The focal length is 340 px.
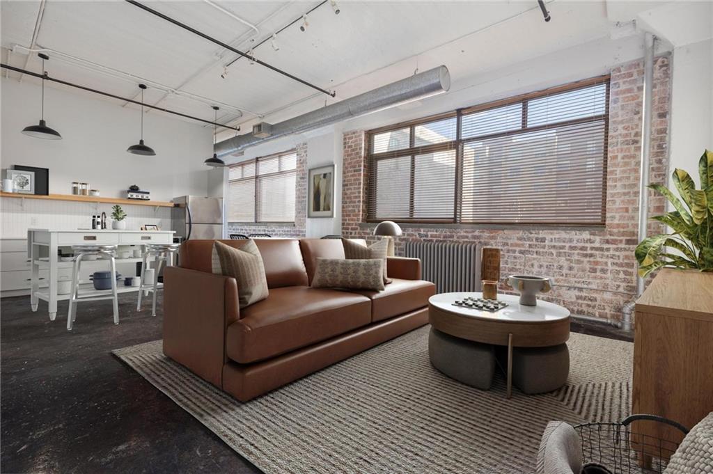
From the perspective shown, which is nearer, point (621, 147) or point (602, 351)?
point (602, 351)

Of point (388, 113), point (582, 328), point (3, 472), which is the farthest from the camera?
point (388, 113)

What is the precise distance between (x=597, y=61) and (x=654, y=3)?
70 centimetres

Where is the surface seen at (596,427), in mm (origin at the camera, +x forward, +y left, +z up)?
(1784, -1277, -1012)

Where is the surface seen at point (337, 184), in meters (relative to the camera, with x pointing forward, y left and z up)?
(6.22, 0.36, 0.97)

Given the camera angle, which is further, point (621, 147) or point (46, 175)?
point (46, 175)

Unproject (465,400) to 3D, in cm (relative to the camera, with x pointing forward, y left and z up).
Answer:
(198, -64, -97)

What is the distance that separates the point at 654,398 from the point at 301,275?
2.49 meters

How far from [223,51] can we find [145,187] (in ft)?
12.9

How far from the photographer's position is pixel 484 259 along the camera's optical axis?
2770 mm

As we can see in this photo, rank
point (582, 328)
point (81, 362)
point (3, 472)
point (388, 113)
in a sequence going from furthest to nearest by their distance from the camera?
1. point (388, 113)
2. point (582, 328)
3. point (81, 362)
4. point (3, 472)

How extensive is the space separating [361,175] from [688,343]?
16.7 feet

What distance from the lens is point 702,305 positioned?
133 centimetres

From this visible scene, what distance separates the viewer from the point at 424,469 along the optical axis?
55.4 inches

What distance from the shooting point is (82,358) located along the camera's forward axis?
8.37 ft

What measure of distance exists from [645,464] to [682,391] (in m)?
0.32

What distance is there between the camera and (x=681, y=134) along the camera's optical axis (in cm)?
314

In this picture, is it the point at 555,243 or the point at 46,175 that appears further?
the point at 46,175

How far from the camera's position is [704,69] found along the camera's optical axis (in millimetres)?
3062

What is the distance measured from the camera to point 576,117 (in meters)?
3.97

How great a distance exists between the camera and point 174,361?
2.48 metres

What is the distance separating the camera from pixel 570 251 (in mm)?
3957

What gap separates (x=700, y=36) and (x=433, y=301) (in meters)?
3.51
